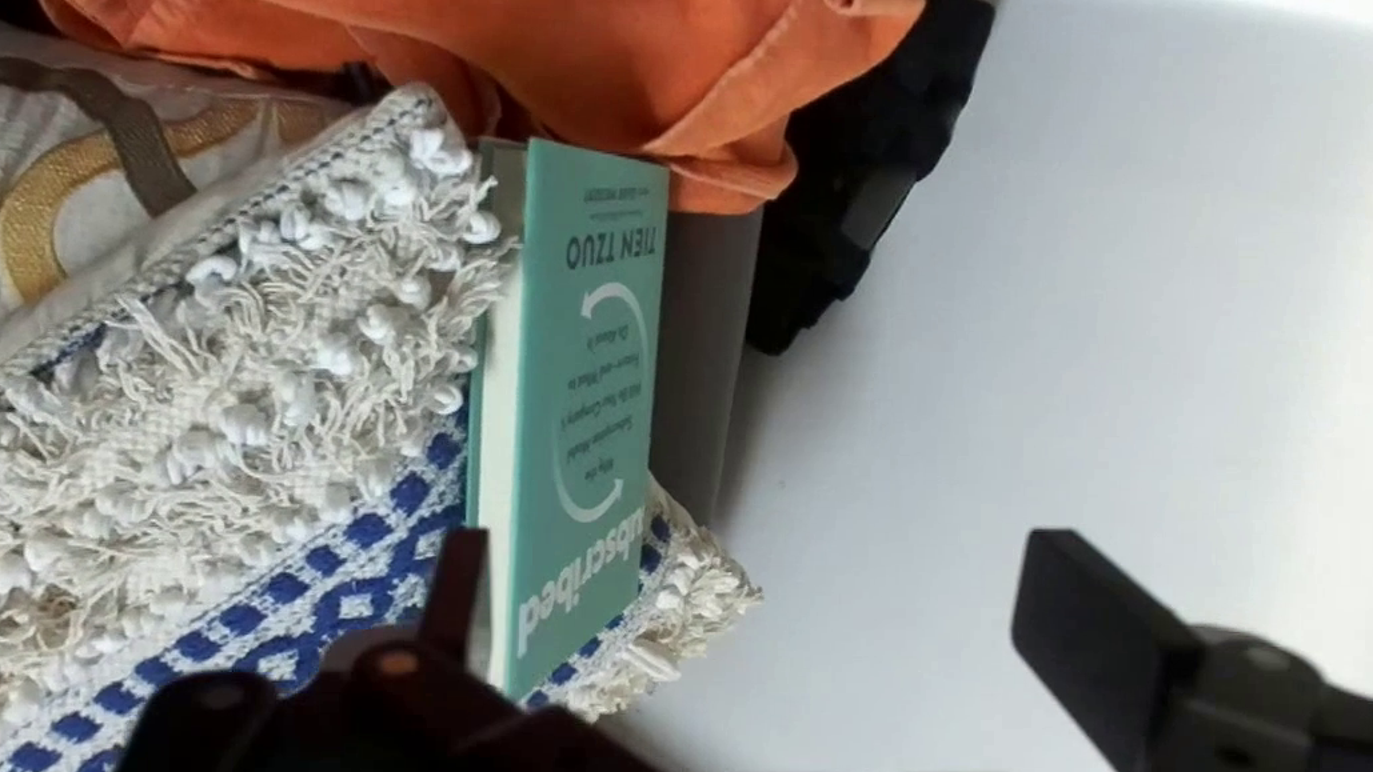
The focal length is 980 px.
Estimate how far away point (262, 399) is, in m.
0.344
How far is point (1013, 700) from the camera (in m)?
0.818
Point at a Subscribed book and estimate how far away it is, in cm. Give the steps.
Pixel: (593, 394)
Edges: (544, 682), (576, 148)
Span in the image = sqrt((576 - 544)^2 + (682 - 148)^2) = 535 px
Actual span: about 23.8 cm
Distance from the camera = focal length * actual span / span in the image = 980 * 23.8 / 535 = 43.6 cm
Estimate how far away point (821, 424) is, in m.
0.980
